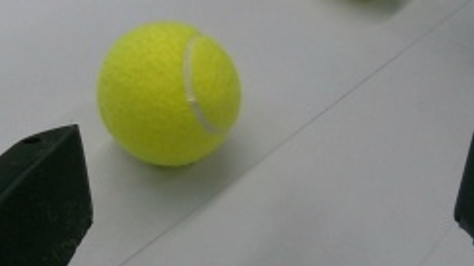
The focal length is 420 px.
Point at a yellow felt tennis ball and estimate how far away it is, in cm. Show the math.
Position in the image: (168, 78)
Edge pixels: (117, 42), (220, 145)
Span in pixels = sqrt((220 - 117)^2 + (145 - 42)^2) = 146 px
Physical span: about 6.3 cm
Depth = focal length * physical span / span in pixels = 420 * 6.3 / 146 = 18.1 cm
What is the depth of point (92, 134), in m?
0.227
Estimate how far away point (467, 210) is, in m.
0.093
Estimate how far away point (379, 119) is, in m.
0.245
